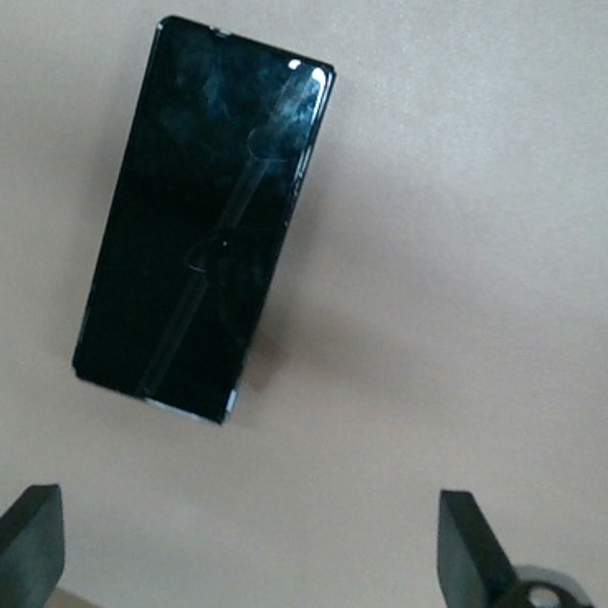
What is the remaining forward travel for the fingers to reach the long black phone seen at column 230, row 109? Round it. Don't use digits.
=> eight centimetres
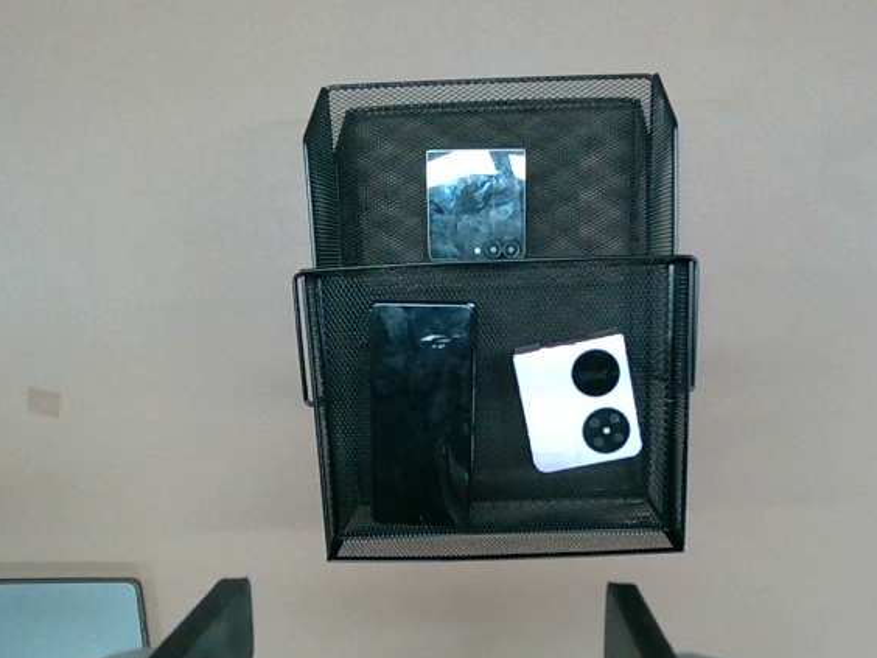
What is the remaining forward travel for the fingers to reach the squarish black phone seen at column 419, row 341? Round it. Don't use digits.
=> twenty-four centimetres
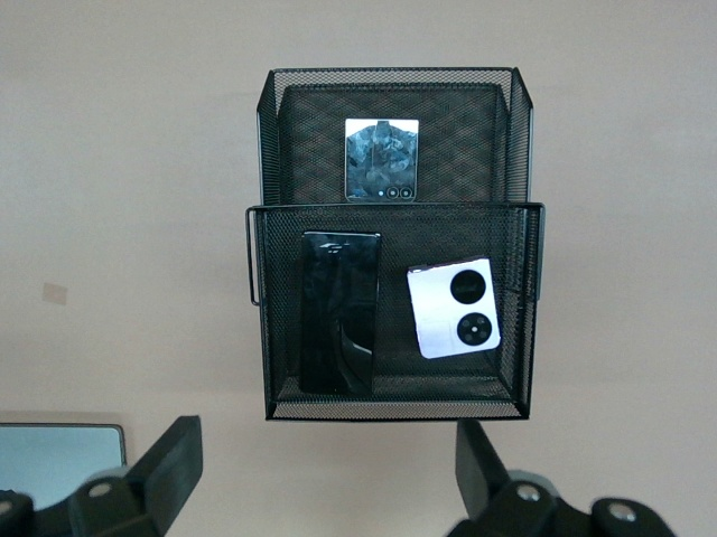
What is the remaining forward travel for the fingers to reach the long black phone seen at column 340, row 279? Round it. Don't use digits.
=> twenty-three centimetres
